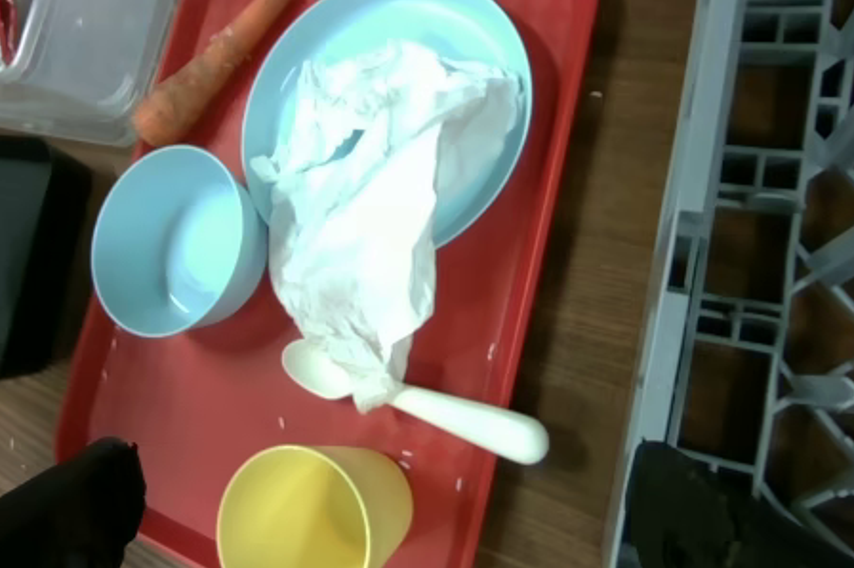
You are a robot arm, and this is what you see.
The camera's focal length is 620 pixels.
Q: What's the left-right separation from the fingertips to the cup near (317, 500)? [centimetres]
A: Left by 3.5 centimetres
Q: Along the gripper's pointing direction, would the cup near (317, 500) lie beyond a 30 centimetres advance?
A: No
